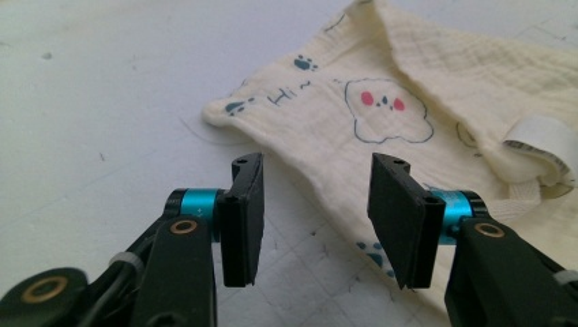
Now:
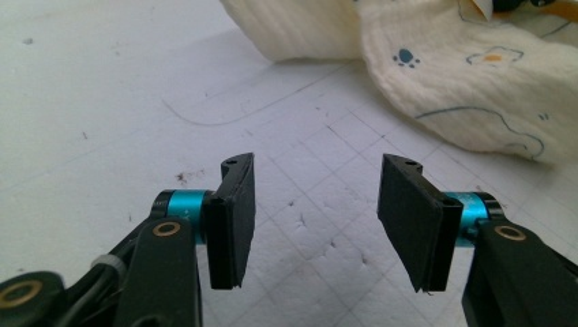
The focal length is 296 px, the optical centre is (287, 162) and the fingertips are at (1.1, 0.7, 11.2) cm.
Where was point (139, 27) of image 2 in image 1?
[156, 39]
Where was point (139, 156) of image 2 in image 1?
[157, 179]
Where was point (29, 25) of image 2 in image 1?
[48, 39]
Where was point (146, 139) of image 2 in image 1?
[163, 161]
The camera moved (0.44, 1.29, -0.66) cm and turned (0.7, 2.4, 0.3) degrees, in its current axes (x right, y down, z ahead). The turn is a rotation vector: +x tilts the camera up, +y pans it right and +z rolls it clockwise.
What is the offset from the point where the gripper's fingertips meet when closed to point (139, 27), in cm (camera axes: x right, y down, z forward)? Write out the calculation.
Same point in image 1: (156, 39)
Lens distortion: small
Corrected for the turn = (156, 39) rotated by (-0.7, -2.4, -0.3) degrees = (141, 42)
Shift in y = 42 - 27 = 15 px
Pixels from centre = 42 - 162 = -120 px
Depth = (focal length * move down - pixels from centre * move ahead) / shift = (296 * 1.29 - (-120) * (-0.66)) / 15 = (381.84 - 79.2) / 15 = 302.64 / 15 = 20.2 cm
Right of the camera = (x - centre x) * depth / focal length = (139 - 287) * 20.2 / 296 = -10.1 cm
Down from the camera = (y - centre y) * depth / focal length = (27 - 162) * 20.2 / 296 = -9.2 cm
From the fingertips = (right, down, depth) - fingertips = (-10.1, -9.2, 20.2) - (1.1, 0.7, 11.2) = (-11.2, -9.9, 9.0) cm
Is that point where the fingertips would close? no
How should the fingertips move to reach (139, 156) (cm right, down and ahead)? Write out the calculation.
Same point in image 1: (157, 179)
Lens distortion: small
Corrected for the turn = (157, 179) rotated by (-0.7, -2.4, -0.3) degrees = (142, 184)
Shift in y = 184 - 156 = 28 px
Pixels from centre = 184 - 162 = 22 px
Depth = (focal length * move down - pixels from centre * move ahead) / shift = (296 * 1.29 - 22 * (-0.66)) / 28 = (381.84 - (-14.52)) / 28 = 396.36 / 28 = 14.2 cm
Right of the camera = (x - centre x) * depth / focal length = (139 - 287) * 14.2 / 296 = -7.1 cm
Down from the camera = (y - centre y) * depth / focal length = (156 - 162) * 14.2 / 296 = -0.3 cm
From the fingertips = (right, down, depth) - fingertips = (-7.1, -0.3, 14.2) - (1.1, 0.7, 11.2) = (-8.2, -1.0, 3.0) cm
Is that point where the fingertips would close? no
